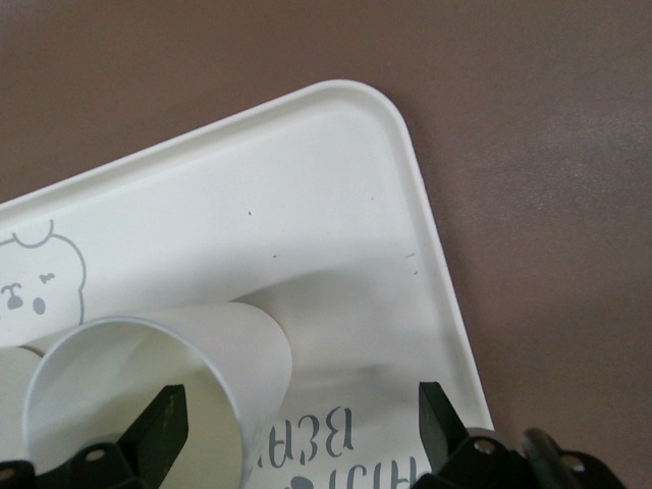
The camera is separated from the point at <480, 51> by 175 millimeters.
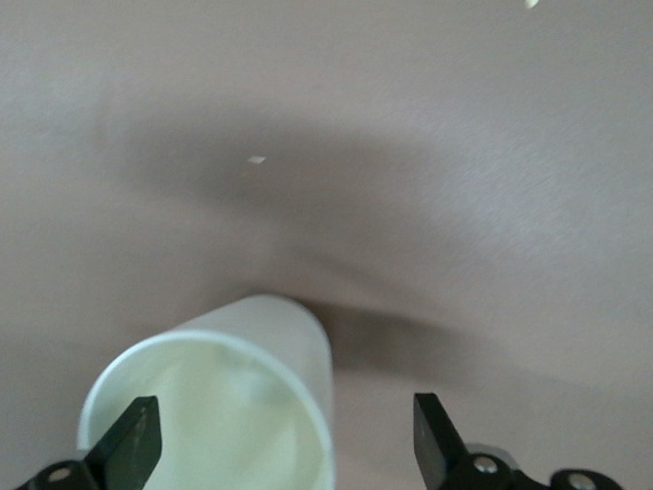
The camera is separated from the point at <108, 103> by 197 millimeters.
